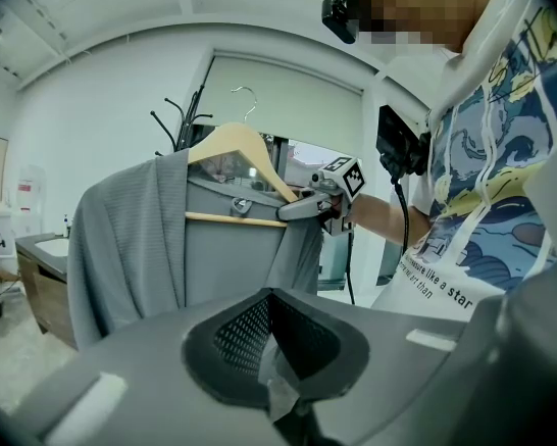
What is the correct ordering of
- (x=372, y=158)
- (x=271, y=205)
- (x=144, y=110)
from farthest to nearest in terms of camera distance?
(x=372, y=158)
(x=144, y=110)
(x=271, y=205)

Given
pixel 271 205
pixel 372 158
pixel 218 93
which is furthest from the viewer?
pixel 372 158

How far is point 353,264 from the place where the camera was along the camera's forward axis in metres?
1.333

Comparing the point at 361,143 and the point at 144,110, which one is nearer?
the point at 144,110

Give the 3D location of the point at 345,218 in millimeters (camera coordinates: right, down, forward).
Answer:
(150, -8, 333)

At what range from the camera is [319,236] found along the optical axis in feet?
1.120

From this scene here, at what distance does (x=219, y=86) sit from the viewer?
970mm

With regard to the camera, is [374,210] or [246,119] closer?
[374,210]

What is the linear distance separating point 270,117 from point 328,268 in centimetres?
156.3

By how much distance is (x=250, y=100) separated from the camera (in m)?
1.037

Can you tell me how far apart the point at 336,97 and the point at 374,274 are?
171.0 cm

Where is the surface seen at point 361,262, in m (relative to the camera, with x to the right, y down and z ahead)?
(0.732, 0.354, 1.259)

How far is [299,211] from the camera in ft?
0.935

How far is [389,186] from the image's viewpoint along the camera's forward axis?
121.9 cm

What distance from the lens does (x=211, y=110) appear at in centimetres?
98.6

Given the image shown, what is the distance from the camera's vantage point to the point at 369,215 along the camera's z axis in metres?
0.340

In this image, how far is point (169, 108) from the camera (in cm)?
75.8

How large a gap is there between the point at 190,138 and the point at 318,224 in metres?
1.238

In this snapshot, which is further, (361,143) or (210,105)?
(361,143)

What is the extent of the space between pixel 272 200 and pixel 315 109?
4.439 ft

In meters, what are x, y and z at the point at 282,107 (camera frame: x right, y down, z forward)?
(0.038, -0.963, 1.099)

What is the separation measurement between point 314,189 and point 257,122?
1.063 m

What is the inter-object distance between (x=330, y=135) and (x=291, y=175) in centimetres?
50.9
